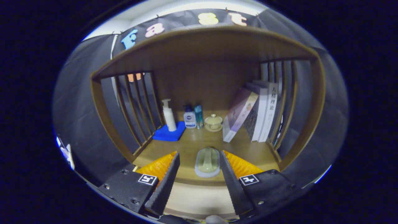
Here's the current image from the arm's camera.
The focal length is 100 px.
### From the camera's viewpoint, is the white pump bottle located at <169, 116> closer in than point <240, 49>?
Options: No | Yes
No

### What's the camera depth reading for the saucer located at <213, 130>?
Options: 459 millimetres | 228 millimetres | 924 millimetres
459 millimetres

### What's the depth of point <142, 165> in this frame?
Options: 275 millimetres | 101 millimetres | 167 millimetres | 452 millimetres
275 millimetres

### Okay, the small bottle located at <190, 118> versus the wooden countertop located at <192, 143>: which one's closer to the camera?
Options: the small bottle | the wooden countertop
the wooden countertop

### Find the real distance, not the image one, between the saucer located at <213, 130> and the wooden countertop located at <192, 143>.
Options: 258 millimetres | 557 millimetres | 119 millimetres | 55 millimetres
119 millimetres

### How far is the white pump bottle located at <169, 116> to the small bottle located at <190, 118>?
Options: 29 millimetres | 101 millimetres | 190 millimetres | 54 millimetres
101 millimetres

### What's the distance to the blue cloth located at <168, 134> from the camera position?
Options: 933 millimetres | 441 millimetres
441 millimetres

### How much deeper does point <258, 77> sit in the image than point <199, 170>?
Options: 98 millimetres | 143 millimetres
143 millimetres

